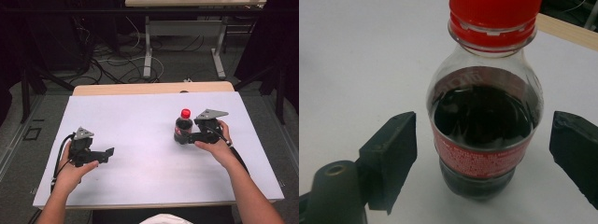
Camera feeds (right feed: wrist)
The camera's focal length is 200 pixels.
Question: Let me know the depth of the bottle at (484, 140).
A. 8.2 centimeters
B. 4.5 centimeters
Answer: A

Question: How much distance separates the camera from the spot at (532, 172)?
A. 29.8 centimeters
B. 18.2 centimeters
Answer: B

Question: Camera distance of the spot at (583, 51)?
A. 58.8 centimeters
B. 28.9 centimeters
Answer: B

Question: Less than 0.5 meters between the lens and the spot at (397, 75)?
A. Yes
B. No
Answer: A

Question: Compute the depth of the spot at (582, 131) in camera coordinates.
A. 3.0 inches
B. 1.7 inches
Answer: A

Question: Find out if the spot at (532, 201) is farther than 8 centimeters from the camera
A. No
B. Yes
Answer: B

